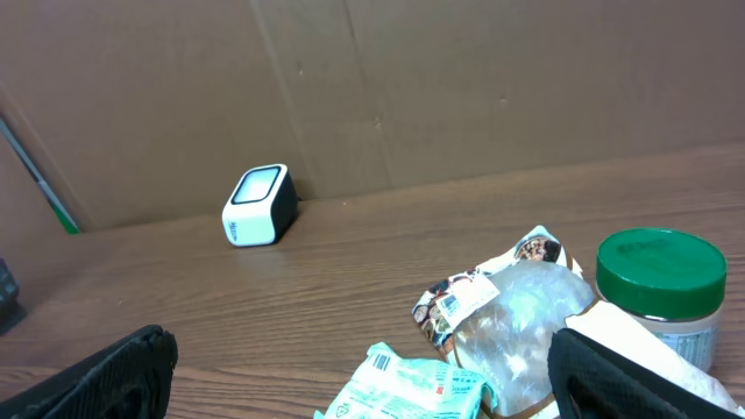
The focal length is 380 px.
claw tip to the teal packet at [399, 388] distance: 0.201 meters.
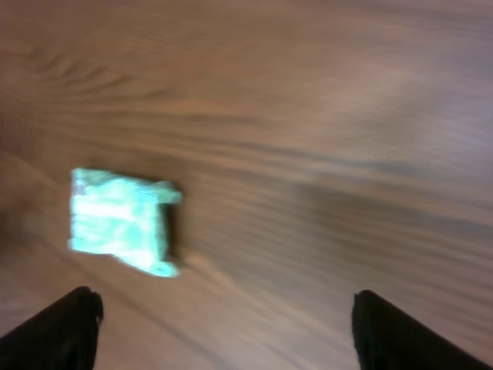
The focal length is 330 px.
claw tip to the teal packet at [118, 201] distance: 0.202 meters.
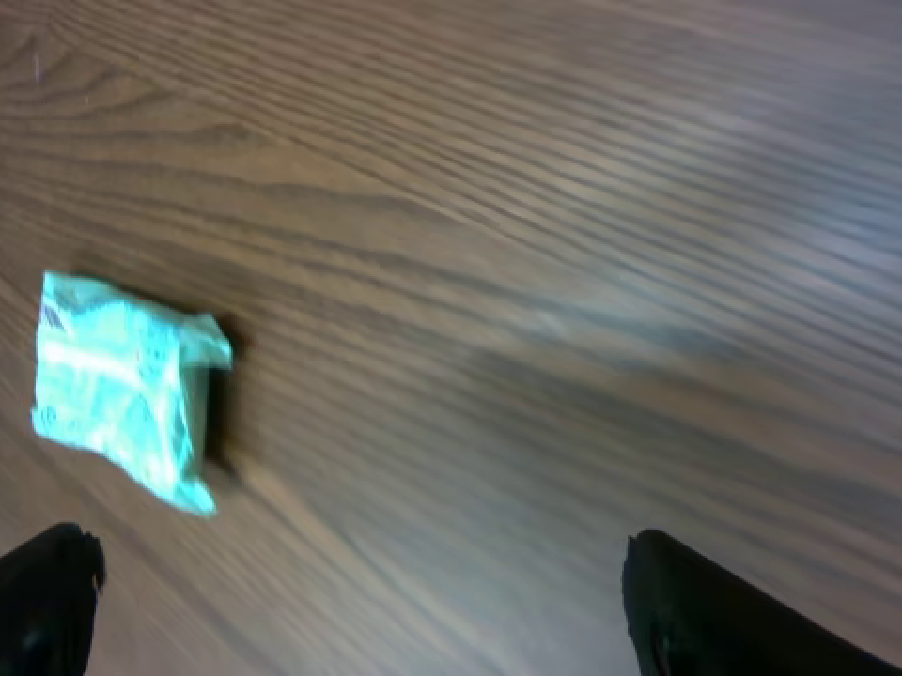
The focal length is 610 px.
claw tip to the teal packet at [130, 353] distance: 0.176 meters.
